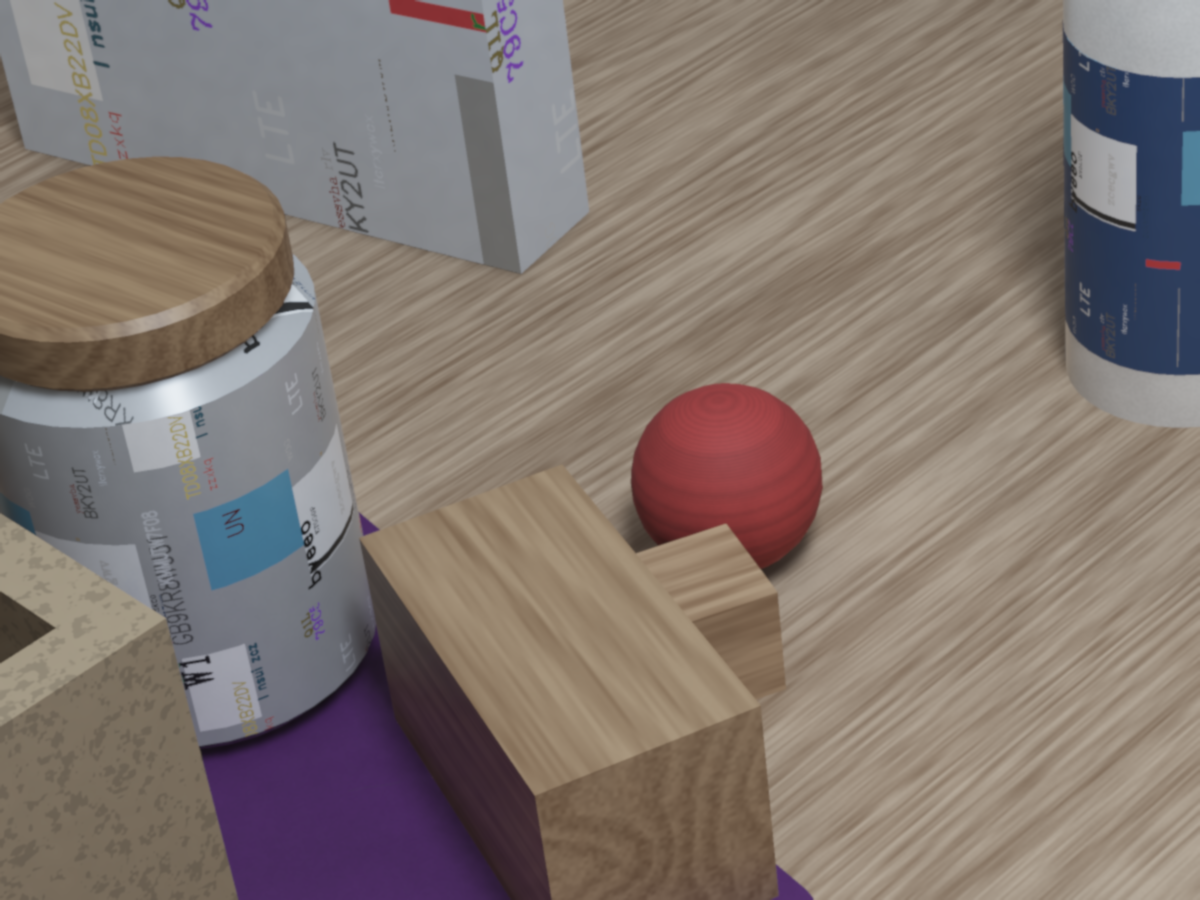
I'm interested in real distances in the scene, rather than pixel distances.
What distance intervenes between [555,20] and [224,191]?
0.176m

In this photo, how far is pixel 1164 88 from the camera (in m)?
0.595

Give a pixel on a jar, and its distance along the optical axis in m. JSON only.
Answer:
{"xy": [185, 427], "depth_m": 0.537}

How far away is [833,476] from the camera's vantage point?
0.645 metres

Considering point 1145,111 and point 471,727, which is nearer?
point 471,727

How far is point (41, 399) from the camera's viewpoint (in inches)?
21.14

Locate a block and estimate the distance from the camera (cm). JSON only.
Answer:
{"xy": [570, 702], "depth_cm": 51.4}

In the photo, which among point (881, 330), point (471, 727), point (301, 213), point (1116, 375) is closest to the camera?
point (471, 727)

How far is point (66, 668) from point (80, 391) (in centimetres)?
11.9

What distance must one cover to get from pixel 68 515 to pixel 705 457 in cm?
13.7

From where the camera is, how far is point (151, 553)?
551 millimetres

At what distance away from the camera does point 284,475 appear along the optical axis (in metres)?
0.557

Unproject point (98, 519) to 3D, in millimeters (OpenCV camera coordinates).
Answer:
(-100, 14, 547)

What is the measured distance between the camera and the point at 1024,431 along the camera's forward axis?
652 millimetres

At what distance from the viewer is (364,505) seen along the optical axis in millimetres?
656

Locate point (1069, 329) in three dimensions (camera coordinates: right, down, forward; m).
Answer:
(0.112, -0.029, 0.657)

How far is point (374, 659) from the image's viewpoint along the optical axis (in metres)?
0.608

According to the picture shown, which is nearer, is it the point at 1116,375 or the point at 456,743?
the point at 456,743

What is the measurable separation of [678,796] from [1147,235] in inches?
7.47
